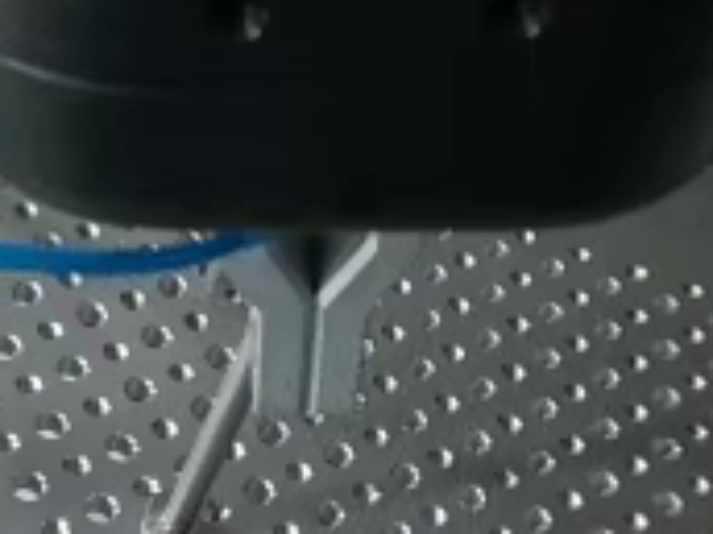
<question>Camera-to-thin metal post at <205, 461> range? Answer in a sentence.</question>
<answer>It's 11.5 inches away.</answer>
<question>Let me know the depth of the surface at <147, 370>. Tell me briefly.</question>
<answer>Somewhere near 13.9 inches.</answer>
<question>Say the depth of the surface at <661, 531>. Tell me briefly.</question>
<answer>About 14.9 inches.</answer>
